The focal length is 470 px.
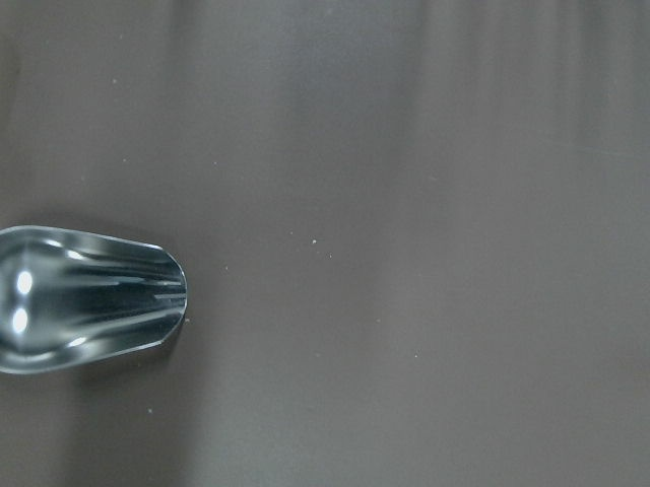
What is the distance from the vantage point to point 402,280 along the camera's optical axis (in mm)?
374

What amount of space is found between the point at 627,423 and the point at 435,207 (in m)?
0.233

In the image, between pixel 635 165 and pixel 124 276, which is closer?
pixel 124 276

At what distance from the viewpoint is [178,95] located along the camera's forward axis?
373mm

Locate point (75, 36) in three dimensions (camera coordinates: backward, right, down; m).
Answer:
(-0.370, -0.198, -0.163)

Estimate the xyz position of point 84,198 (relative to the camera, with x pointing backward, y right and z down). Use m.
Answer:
(-0.361, -0.186, -0.034)

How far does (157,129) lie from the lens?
36.9 centimetres

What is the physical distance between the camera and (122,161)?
14.39 inches

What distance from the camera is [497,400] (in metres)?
0.371

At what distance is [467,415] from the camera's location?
0.369 meters

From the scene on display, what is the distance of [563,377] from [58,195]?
1.384 ft

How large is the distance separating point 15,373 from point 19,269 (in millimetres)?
82

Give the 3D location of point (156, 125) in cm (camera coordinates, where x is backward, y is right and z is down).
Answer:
(-37.0, -13.3, -9.2)

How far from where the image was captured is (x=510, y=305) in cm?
37.8

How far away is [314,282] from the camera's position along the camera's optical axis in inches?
14.51

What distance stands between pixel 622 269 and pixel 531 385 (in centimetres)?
12.3

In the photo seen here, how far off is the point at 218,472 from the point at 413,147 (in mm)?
294

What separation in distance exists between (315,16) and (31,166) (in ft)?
0.831

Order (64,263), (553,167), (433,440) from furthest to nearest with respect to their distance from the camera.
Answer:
(553,167) → (433,440) → (64,263)

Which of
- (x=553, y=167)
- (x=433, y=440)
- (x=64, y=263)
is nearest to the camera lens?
(x=64, y=263)

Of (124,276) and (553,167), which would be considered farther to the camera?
(553,167)

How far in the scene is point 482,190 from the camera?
384 mm

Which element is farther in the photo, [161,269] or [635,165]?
[635,165]
